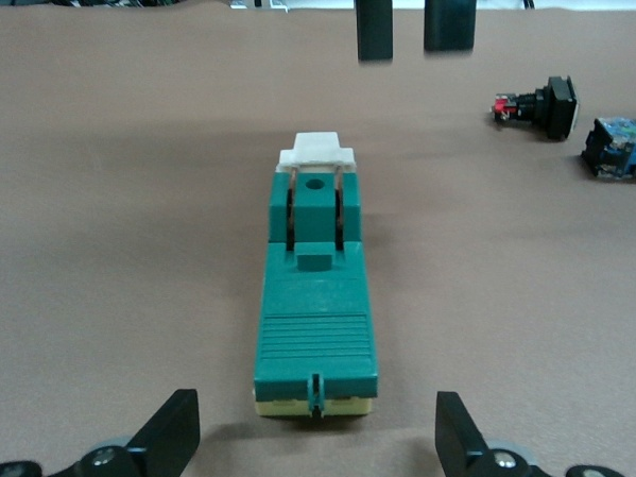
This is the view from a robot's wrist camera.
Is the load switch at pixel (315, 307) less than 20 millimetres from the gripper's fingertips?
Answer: No.
